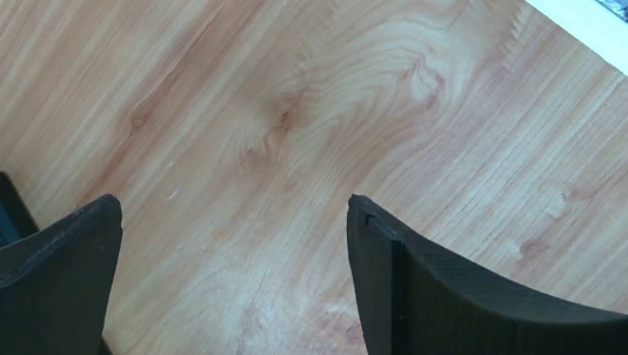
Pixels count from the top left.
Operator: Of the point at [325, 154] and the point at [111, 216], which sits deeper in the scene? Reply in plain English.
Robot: Between the point at [325, 154] and the point at [111, 216], the one lying at greater depth is the point at [325, 154].
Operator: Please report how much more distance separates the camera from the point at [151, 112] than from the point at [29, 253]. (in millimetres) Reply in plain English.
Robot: With the point at [29, 253] set to zero depth, the point at [151, 112] sits at 140 mm.
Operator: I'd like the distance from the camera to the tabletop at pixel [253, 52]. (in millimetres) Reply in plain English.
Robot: In this image, the depth of the tabletop at pixel [253, 52] is roughly 226 mm.
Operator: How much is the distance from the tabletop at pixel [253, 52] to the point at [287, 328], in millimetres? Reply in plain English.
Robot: The 3D distance between the tabletop at pixel [253, 52] and the point at [287, 328] comes to 130 mm.
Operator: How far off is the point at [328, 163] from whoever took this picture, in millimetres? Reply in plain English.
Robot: The distance between the lens and the point at [328, 163] is 231 mm.
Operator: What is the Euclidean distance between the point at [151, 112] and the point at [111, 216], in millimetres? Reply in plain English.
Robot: The distance of the point at [151, 112] from the point at [111, 216] is about 114 mm.
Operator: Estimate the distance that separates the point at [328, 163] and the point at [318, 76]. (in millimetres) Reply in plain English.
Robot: The actual distance between the point at [328, 163] and the point at [318, 76] is close to 39 mm.
